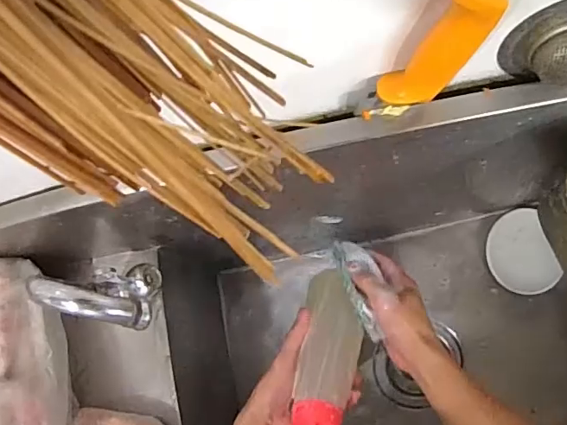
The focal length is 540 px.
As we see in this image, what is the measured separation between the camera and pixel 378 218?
2.078ft

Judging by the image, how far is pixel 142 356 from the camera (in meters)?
0.514

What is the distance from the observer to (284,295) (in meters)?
0.696

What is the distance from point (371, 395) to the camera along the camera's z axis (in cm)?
65.9

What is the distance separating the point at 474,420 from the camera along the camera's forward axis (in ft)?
1.378

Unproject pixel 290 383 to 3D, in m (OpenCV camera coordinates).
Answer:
(0.006, 0.172, 0.521)

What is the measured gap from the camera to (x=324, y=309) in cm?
54.1

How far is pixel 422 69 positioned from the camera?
0.308 meters

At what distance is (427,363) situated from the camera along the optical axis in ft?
1.583

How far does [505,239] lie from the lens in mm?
651

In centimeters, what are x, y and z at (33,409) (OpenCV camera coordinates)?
(-22.3, 17.4, 41.6)
